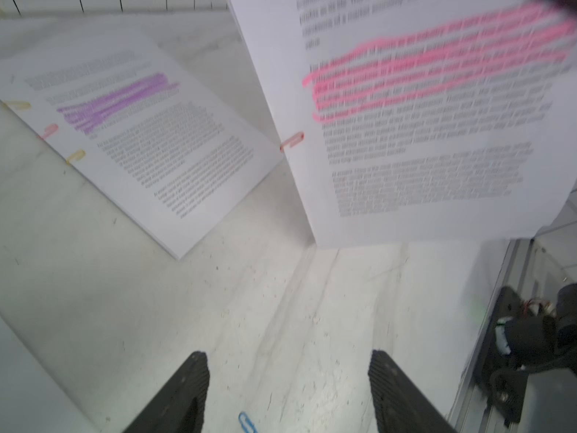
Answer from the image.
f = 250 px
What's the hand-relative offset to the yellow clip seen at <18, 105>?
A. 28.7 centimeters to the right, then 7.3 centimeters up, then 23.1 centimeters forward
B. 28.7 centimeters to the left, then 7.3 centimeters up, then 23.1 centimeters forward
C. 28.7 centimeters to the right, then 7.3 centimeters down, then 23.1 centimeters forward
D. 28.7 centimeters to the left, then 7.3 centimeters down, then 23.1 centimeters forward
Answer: B. 28.7 centimeters to the left, then 7.3 centimeters up, then 23.1 centimeters forward
